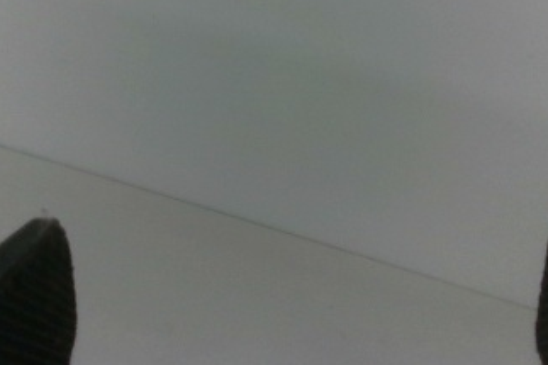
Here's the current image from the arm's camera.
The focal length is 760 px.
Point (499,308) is 0.0 inches above the work surface.
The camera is 17.5 inches above the work surface.
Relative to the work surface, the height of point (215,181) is 1.3 inches.
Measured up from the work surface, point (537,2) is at 10.2 inches.
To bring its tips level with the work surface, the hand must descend 14.1 inches.
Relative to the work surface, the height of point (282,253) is 0.0 inches.
